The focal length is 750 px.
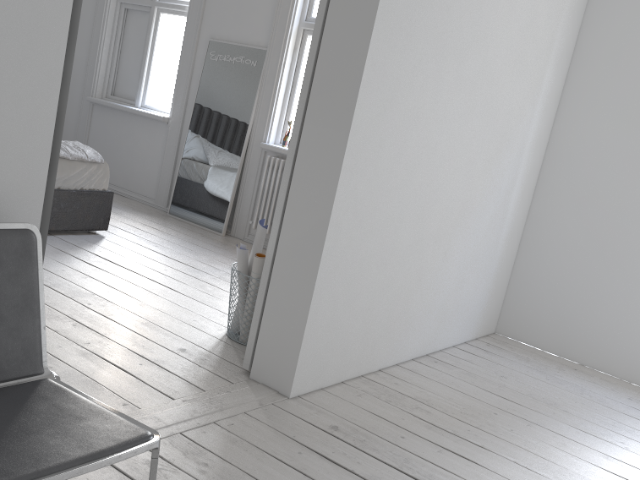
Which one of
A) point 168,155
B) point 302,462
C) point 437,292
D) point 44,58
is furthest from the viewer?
point 168,155

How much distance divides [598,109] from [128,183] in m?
4.22

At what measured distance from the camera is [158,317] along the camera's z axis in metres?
3.77

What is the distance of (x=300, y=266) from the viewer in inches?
121

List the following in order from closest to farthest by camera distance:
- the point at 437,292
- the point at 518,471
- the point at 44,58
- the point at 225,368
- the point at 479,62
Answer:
the point at 44,58
the point at 518,471
the point at 225,368
the point at 479,62
the point at 437,292

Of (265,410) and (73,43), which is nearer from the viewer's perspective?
(73,43)

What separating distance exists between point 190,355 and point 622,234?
2727mm

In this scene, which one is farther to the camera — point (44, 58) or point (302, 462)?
point (302, 462)

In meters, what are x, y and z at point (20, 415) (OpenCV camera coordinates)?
(-0.63, 0.37, 1.54)

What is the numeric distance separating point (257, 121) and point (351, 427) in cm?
359

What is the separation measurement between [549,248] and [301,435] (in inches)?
102

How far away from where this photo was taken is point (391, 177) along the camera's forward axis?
330cm

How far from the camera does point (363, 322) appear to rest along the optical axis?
3473 mm

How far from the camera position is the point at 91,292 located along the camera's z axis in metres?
3.91

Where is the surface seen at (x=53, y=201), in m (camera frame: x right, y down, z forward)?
(-1.74, -0.25, 4.83)

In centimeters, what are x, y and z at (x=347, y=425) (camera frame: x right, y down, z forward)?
(11, 74, 299)

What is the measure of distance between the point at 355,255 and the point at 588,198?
6.83ft

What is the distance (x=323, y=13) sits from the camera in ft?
9.84

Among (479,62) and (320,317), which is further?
(479,62)

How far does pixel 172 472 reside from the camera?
2.33 m

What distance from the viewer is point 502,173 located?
14.2ft

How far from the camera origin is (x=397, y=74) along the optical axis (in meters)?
3.10

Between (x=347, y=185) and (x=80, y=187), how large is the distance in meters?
2.61
